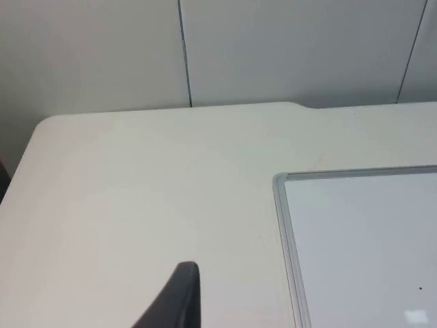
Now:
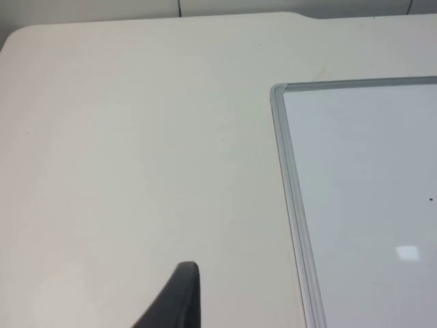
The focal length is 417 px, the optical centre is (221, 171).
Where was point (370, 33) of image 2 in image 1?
[362, 123]
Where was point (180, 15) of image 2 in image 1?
[191, 105]
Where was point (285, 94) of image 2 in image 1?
[286, 183]
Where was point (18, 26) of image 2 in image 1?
[45, 115]
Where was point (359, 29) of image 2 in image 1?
[352, 119]
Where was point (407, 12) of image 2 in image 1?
[397, 100]
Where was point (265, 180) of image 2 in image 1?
[269, 268]
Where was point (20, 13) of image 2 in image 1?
[47, 105]
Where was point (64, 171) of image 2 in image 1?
[86, 259]
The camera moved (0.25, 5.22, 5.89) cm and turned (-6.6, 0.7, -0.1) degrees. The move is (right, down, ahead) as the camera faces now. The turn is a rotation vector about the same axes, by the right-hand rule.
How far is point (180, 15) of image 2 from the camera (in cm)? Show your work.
Match in image 1: (191, 105)
Lens distortion: small
Corrected for the turn = (191, 105) rotated by (6.6, -0.7, 0.1) degrees = (185, 54)
Parallax in y = 54 - 15 = 39 px
Pixels from centre = 54 - 171 = -117 px
Depth = (focal length * move down - pixels from centre * move ahead) / parallax = (417 * 5.22 - (-117) * 5.89) / 39 = (2176.74 - (-689.13)) / 39 = 2865.87 / 39 = 73.5 cm
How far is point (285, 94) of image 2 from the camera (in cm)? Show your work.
Match in image 1: (286, 183)
Lens distortion: small
Corrected for the turn = (286, 183) rotated by (6.6, -0.7, 0.1) degrees = (281, 135)
Parallax in y = 135 - 94 = 41 px
Pixels from centre = 135 - 171 = -36 px
Depth = (focal length * move down - pixels from centre * move ahead) / parallax = (417 * 5.22 - (-36) * 5.89) / 41 = (2176.74 - (-212.04)) / 41 = 2388.78 / 41 = 58.3 cm
